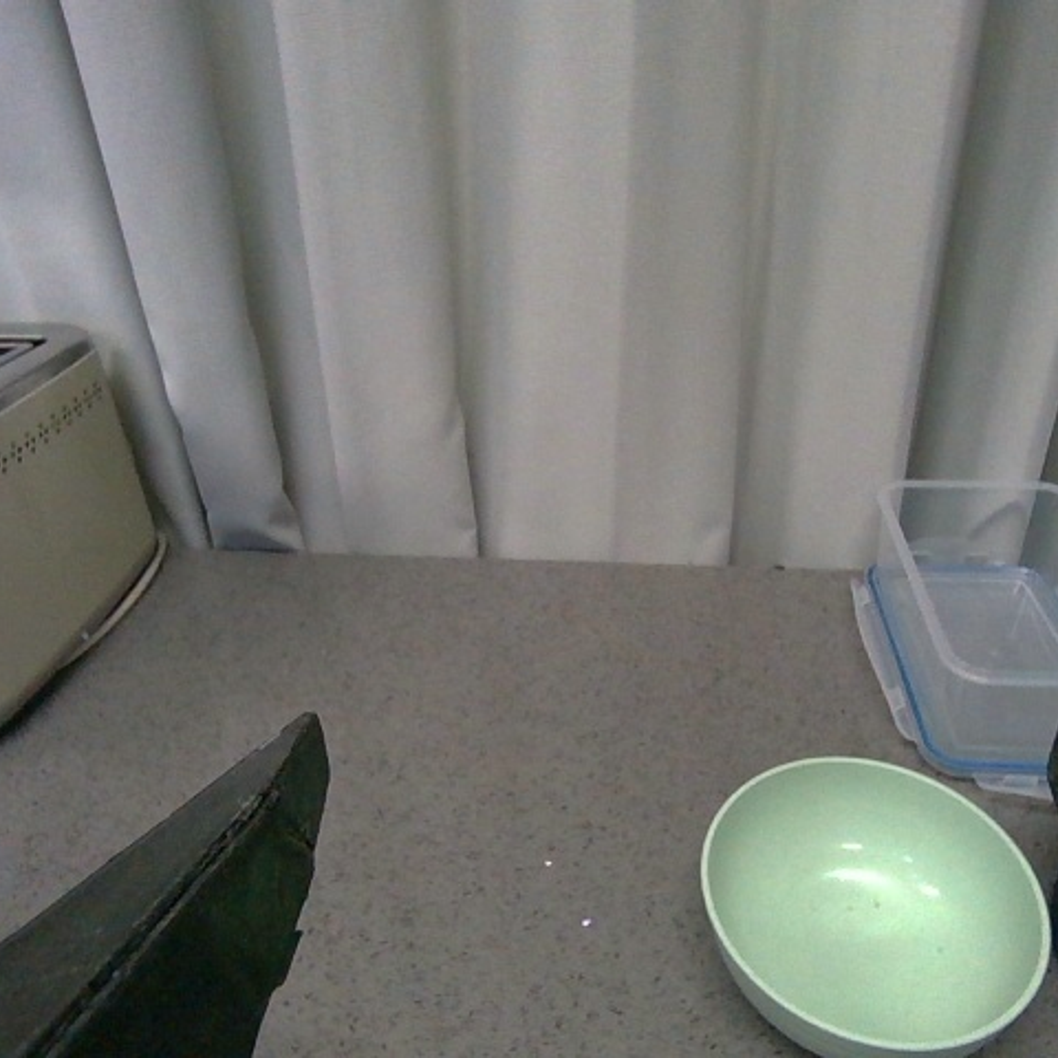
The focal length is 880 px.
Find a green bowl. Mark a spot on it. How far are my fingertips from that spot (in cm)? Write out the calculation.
Where the fingertips would meet: at (669, 737), depth ~ 10.0 cm
Green bowl: at (876, 893), depth ~ 40.8 cm
Ahead = object depth - fingertip depth = 40.8 - 10.0 = 30.8 cm
Right of the fingertips ~ 12.1 cm
Down from the fingertips ~ 14.3 cm
Distance = sqrt(ahead**2 + right**2 + down**2) = sqrt(30.8**2 + 12.1**2 + 14.3**2) = 36.0 cm
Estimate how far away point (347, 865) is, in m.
0.429
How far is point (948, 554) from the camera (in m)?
0.645
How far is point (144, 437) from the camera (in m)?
0.647
